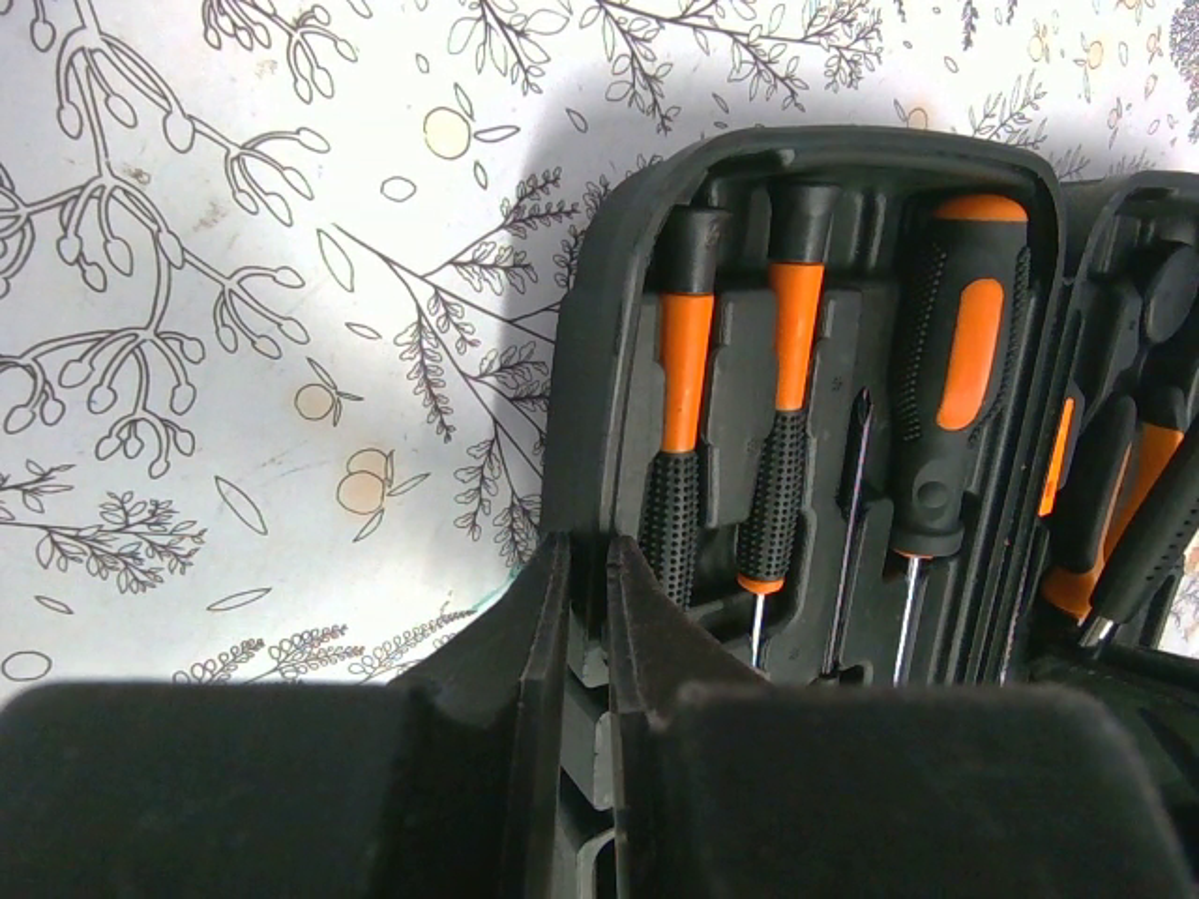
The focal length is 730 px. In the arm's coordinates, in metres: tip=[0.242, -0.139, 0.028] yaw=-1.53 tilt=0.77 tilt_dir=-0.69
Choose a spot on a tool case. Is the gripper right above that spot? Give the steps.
Tool case: pixel (984, 609)
Where the gripper would land: (537, 514)
Error right in the picture ≈ 0.139 m
Error up in the picture ≈ -0.053 m
Picture right, in the arm's axes = (cos(yaw), sin(yaw)) = (cos(-1.53), sin(-1.53)) = (0.041, -0.999)
Picture up, in the arm's axes = (-sin(yaw), cos(yaw)) = (0.999, 0.041)
Move = error right * picture right + error up * picture up = 0.139 * (0.041, -0.999) + (-0.053) * (0.999, 0.041) = (-0.047, -0.141) m
Target = tip + move = (0.242, -0.139) + (-0.047, -0.141) = (0.195, -0.280) m
Length of the move = sqrt((-0.047)^2 + (-0.141)^2) = 0.149 m
Lined up (within 0.02 m)? 0.149 >= 0.02, so no
